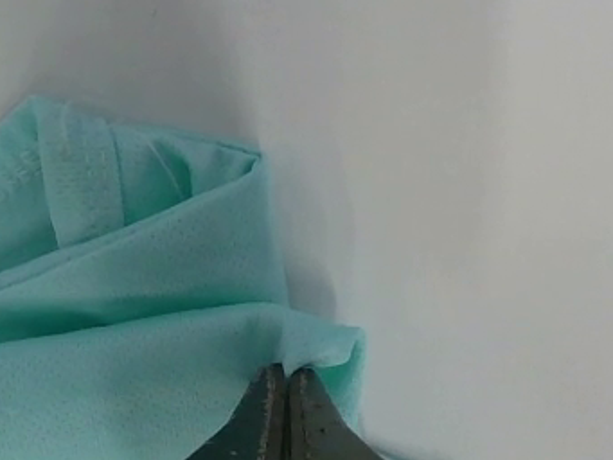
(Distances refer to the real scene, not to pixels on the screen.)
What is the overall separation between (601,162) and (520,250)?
1.06 inches

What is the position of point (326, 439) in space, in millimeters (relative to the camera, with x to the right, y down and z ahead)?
(3, 30, 100)

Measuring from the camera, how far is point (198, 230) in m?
0.152

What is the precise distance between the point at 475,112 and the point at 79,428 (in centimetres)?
11.1

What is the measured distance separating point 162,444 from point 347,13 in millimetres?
101

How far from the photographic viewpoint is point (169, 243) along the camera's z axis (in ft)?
0.496

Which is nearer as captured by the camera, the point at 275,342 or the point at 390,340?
the point at 275,342

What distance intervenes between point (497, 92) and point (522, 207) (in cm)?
2.7

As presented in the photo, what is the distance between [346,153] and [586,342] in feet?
0.257

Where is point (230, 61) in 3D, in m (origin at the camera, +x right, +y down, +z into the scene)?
(-0.017, -0.037, 0.160)

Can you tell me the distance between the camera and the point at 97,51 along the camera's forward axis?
15.8 centimetres

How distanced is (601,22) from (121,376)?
0.424ft

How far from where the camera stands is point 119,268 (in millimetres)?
151

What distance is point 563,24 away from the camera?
162 millimetres

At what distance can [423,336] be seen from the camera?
17.8 cm

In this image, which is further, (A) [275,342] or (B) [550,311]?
(B) [550,311]

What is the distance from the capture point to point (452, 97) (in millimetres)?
164

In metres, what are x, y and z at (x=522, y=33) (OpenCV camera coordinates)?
(0.047, -0.043, 0.162)

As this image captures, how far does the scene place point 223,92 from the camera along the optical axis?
0.161 metres

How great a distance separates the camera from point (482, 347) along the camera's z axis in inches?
7.05
